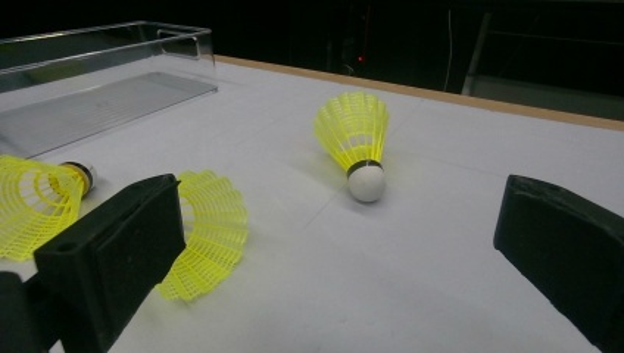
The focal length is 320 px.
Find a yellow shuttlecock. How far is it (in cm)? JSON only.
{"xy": [352, 116], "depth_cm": 24.6}
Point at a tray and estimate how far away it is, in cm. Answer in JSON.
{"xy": [90, 77], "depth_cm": 29.8}
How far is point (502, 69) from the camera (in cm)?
142.2
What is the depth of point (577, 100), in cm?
126.1
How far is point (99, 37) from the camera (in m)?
0.411
